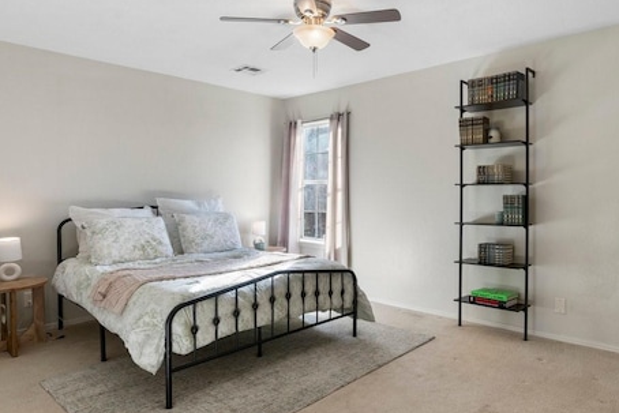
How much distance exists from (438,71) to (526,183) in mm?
1437

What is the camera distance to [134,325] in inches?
110

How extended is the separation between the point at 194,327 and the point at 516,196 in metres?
2.63

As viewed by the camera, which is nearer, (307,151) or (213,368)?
(213,368)

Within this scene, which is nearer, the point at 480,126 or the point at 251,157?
the point at 480,126

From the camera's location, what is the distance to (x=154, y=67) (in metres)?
4.64

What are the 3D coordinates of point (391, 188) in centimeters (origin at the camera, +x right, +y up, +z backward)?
(89, 19, -469)

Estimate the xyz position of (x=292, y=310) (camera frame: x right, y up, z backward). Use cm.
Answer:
(-11, -75, -330)

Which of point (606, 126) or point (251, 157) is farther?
point (251, 157)

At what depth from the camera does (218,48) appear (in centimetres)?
396

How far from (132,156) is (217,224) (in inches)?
44.1

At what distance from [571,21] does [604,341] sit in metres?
2.42

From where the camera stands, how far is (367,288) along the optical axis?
4993 millimetres

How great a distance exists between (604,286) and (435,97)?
2237 millimetres

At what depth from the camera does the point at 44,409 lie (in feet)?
8.88

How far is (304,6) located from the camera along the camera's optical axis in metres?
2.52

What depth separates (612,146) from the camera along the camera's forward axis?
3112 mm

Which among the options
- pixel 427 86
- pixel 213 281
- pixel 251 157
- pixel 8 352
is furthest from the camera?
pixel 251 157

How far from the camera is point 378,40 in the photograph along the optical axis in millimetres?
3579

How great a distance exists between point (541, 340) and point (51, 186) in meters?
4.44

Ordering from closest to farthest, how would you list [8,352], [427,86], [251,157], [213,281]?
[213,281] → [8,352] → [427,86] → [251,157]

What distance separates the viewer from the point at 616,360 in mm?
2999

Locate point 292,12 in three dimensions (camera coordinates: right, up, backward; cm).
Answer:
(-11, 137, -315)
